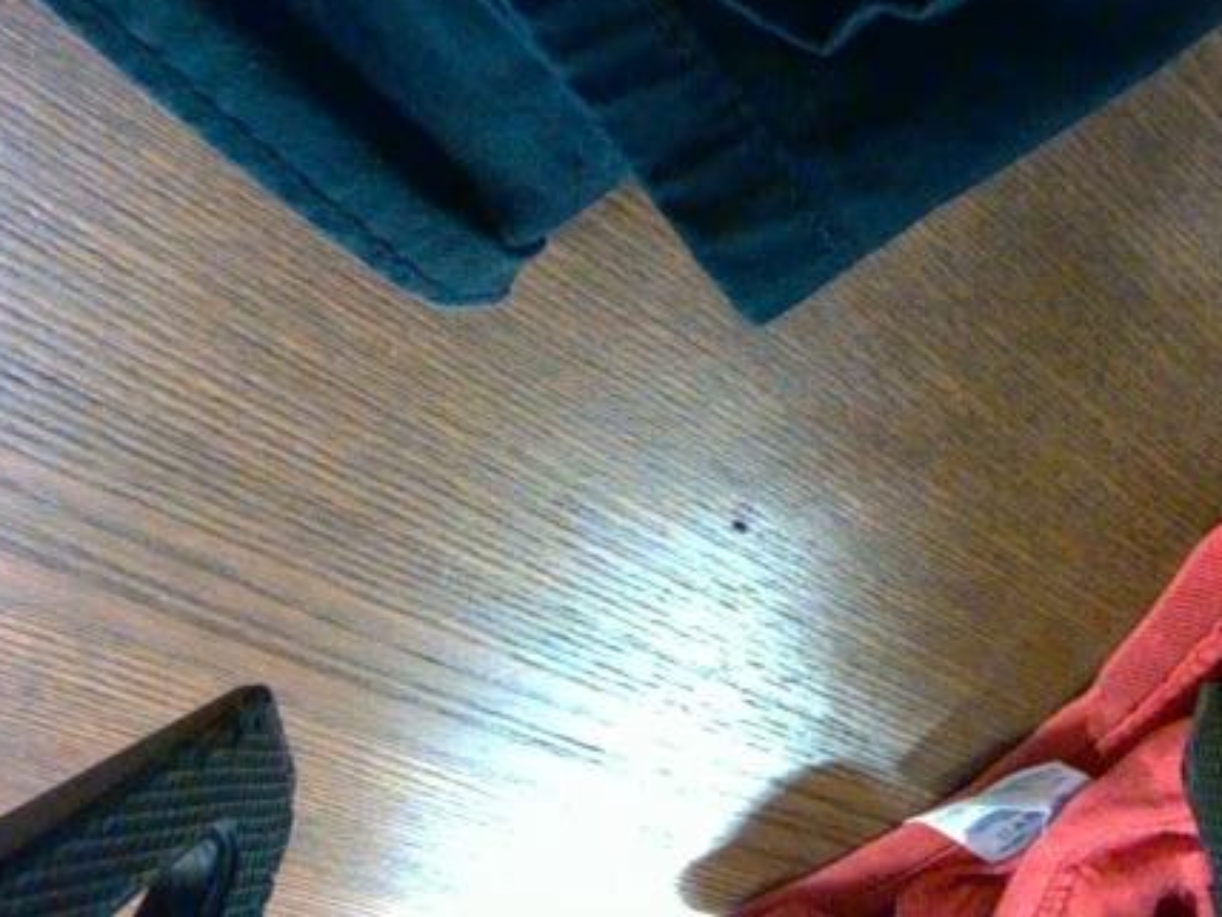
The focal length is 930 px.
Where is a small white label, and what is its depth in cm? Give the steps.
Location: (992, 821)
Edge pixels: (955, 840), (1085, 782)
Size in the image = sqrt((1085 - 955)^2 + (840 - 782)^2) = 142 px
True size: about 3.2 cm
Depth = focal length * true size / size in the image = 930 * 3.2 / 142 = 21.0 cm
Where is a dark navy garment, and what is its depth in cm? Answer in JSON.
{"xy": [452, 55], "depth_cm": 9.0}
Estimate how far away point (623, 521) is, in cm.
15.9
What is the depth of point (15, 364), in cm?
13.0
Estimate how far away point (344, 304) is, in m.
0.133
